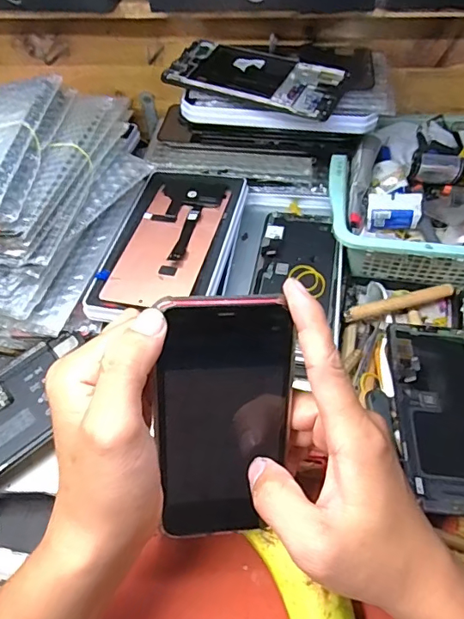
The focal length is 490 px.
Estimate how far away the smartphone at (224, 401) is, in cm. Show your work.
Opposite edges: (217, 296), (217, 533)
Real size across the view ≈ 13.4 cm
Size in pixels = 533 − 296 = 237 px
Depth = focal length × real size / size in pixels = 490 × 13.4 / 237 = 27.7 cm
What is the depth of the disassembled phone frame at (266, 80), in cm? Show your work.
Opposite edges: (174, 61), (341, 96)
Real size across the view ≈ 15.0 cm
Size in pixels = √((341 − 174)² + (96 − 61)²) = 171 px
Depth = focal length × real size / size in pixels = 490 × 15.0 / 171 = 43.0 cm
